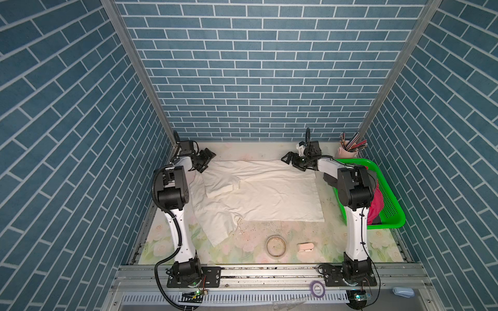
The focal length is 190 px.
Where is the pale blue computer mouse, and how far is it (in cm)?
(405, 291), 70.6 cm
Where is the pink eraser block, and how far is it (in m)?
(302, 247), 0.808 m
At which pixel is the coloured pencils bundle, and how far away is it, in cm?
(353, 143), 107.1 cm
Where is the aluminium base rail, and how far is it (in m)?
(301, 277), 0.767 m
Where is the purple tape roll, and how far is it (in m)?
(313, 284), 0.730 m
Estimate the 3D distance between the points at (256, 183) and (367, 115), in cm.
76.5
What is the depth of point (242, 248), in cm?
82.5
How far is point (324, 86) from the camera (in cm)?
98.1
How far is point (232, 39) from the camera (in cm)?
81.1
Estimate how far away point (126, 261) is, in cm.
82.1
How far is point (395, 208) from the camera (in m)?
0.86
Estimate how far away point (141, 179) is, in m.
0.92
